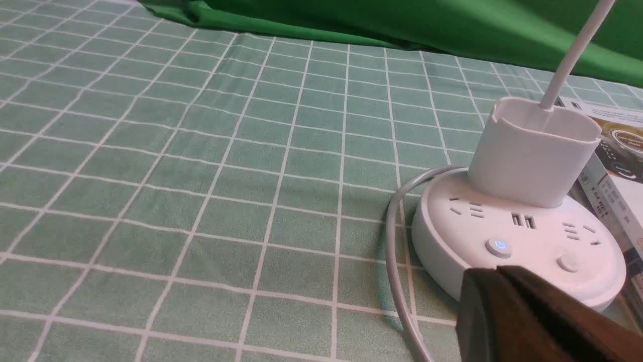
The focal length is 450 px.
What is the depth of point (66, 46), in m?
0.50
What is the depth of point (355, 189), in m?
0.36
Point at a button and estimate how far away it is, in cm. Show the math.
Location: (499, 247)
Edges: (487, 241), (510, 253)
Apparent size = √((510 − 487)² + (253 − 241)²) = 26 px
Real size ≈ 1.5 cm
Distance = focal length × real size ÷ apparent size = 450 × 1.5 ÷ 26 = 26.0 cm
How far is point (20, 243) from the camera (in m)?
0.28
